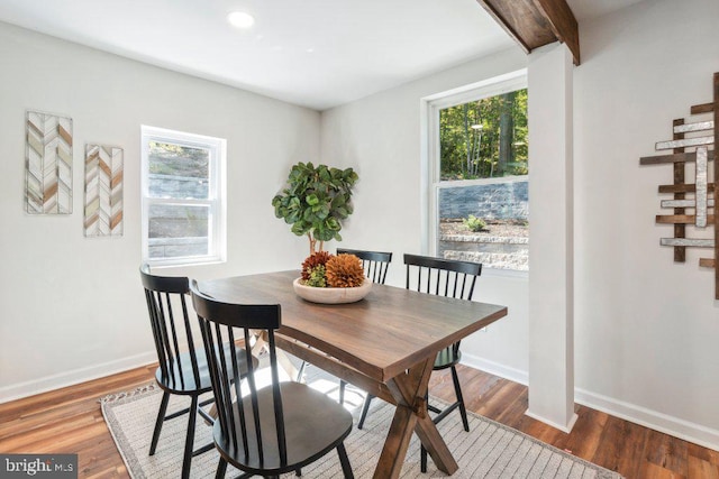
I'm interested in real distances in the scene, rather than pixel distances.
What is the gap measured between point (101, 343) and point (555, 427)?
3201 millimetres

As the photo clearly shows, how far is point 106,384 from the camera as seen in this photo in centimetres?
262

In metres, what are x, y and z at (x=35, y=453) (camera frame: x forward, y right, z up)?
(1.84, -1.66, -1.10)

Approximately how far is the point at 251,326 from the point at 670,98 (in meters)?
2.49

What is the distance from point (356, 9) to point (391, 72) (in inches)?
37.1

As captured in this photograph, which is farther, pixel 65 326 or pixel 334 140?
pixel 334 140

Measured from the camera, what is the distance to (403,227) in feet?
11.1

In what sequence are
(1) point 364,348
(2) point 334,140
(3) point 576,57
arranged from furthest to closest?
(2) point 334,140 > (3) point 576,57 > (1) point 364,348

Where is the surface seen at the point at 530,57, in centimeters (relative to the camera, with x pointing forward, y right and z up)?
(215, 102, 109)

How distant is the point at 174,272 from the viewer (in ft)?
10.1

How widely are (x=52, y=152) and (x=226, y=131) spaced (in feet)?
4.34

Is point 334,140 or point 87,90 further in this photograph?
point 334,140

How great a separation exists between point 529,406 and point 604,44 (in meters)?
2.28

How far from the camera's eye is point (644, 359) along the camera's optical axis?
2119mm

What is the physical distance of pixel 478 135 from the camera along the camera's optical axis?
9.78ft

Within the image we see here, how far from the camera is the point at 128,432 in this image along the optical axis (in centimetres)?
201

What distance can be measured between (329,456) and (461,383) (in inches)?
48.8

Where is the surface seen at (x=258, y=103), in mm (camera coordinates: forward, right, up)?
(3641, -1018, 1376)

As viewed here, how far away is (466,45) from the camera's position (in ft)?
8.63

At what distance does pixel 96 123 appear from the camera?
2699 mm

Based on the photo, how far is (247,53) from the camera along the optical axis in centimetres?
275

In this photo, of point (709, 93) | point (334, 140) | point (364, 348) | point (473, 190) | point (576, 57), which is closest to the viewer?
point (364, 348)

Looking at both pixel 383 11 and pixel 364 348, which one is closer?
pixel 364 348
